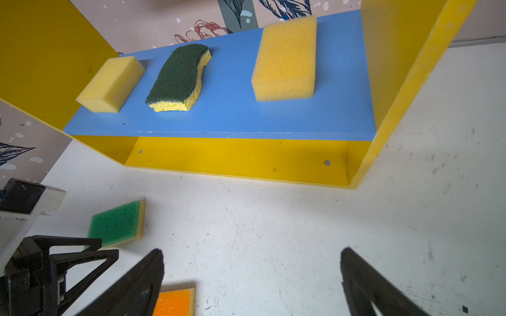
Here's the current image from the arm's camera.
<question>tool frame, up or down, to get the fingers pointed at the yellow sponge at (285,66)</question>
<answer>up</answer>
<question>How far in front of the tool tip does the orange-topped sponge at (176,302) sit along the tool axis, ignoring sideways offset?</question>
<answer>8.0 cm</answer>
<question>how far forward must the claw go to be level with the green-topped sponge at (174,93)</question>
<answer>18.7 cm</answer>
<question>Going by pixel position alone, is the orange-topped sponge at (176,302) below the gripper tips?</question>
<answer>yes</answer>
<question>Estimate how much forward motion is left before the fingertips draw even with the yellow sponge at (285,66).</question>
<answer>15.7 cm</answer>
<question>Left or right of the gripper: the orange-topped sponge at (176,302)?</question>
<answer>left</answer>
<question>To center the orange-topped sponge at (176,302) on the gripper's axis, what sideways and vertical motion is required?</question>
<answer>left 10.9 cm, then down 20.8 cm</answer>
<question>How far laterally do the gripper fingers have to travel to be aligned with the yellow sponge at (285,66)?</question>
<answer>right 4.0 cm</answer>
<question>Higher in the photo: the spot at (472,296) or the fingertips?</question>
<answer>the fingertips</answer>
